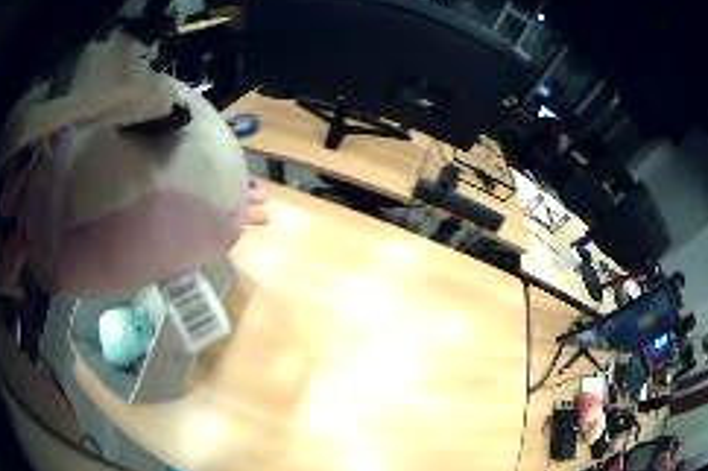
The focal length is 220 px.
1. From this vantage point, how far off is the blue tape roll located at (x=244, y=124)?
Around 0.557 m.
